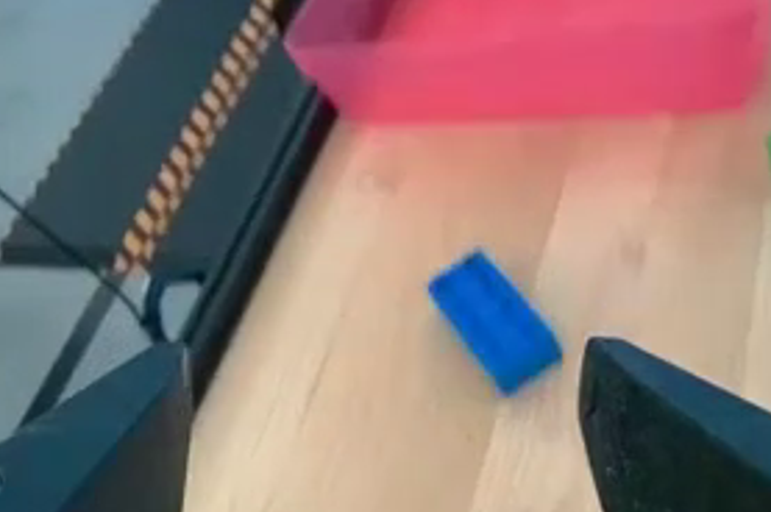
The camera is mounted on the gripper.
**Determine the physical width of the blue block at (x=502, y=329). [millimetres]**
33

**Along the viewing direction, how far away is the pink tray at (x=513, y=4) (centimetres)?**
55.4

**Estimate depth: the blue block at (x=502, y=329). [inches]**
15.4

